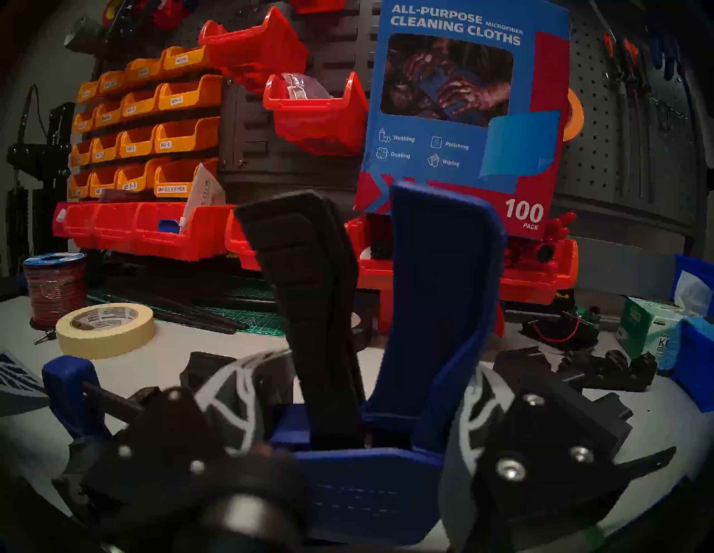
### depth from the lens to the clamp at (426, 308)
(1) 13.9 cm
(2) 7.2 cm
2

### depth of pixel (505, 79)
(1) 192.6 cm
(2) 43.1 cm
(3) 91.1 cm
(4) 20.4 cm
4

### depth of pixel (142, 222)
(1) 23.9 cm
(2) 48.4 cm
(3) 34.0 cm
3

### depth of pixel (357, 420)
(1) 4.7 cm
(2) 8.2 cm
2

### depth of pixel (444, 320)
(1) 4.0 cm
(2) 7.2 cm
2

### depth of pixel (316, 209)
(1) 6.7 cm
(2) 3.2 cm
1

